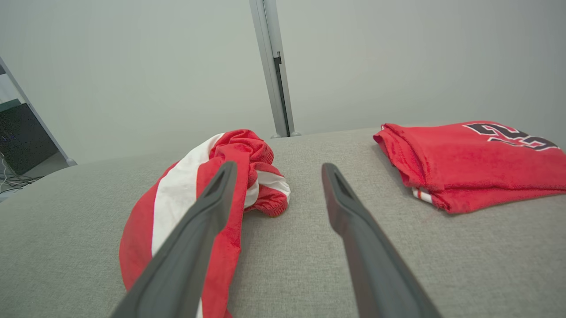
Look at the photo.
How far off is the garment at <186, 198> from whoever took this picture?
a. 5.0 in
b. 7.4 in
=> b
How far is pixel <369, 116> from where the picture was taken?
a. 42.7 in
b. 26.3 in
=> b
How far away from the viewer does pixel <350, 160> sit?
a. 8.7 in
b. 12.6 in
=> b
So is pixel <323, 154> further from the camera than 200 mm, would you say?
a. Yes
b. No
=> a
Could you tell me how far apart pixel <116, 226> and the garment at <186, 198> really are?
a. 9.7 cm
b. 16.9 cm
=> b
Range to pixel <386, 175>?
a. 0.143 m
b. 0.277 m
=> b
